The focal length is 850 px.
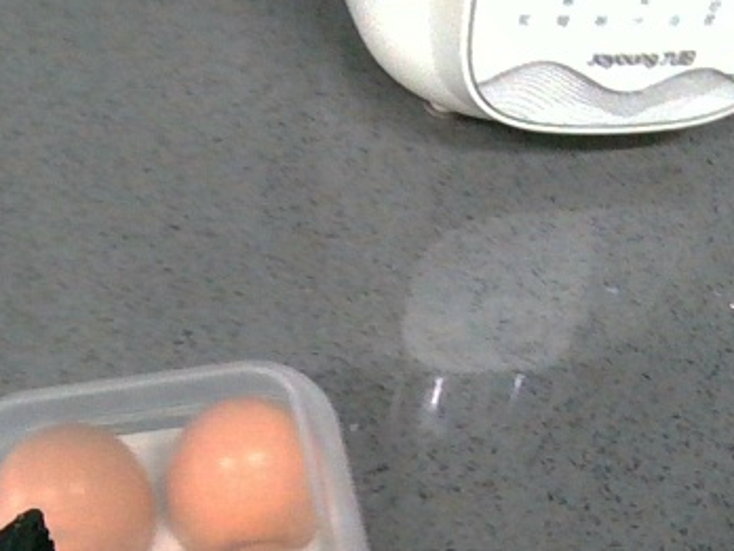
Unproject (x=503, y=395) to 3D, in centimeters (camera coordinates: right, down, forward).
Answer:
(4.6, 4.2, 29.0)

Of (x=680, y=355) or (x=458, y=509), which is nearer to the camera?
(x=458, y=509)

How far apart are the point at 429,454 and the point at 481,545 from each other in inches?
1.36

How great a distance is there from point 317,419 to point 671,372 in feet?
0.52

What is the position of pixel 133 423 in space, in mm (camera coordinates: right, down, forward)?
(-57, 36, 199)

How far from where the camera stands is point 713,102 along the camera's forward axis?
372 mm

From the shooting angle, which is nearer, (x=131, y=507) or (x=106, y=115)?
(x=131, y=507)

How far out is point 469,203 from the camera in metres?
0.36

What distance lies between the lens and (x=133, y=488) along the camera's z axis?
0.632 ft

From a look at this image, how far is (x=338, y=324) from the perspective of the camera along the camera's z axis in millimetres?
306

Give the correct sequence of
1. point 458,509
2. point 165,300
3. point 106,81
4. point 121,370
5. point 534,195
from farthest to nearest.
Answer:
point 106,81
point 534,195
point 165,300
point 121,370
point 458,509

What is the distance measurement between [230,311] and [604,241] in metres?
0.16

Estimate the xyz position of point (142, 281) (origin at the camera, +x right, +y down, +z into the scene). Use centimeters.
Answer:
(-8.4, 0.3, 31.0)

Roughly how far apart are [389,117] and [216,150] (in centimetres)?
8.3

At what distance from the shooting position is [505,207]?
1.186 feet

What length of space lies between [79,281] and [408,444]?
5.34 inches

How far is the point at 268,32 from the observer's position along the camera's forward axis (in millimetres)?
447

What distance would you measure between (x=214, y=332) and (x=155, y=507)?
0.349ft

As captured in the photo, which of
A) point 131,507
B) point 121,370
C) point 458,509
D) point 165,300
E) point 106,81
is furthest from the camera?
point 106,81

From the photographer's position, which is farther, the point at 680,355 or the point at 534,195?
the point at 534,195

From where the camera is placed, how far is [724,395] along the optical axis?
30.1cm

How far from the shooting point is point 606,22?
1.089ft

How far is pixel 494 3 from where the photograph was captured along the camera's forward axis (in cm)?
32.1
